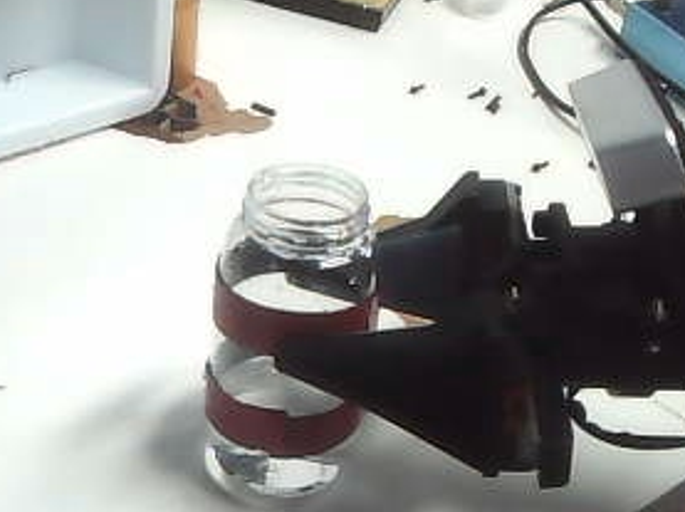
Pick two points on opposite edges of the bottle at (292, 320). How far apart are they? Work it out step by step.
Physical size: about 13.2 cm
Edges: (273, 497), (310, 165)
Apparent size = sqrt((310 - 273)^2 + (497 - 165)^2) = 334 px
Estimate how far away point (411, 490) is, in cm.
47.6
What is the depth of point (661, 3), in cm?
75.7
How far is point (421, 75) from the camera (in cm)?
74.3
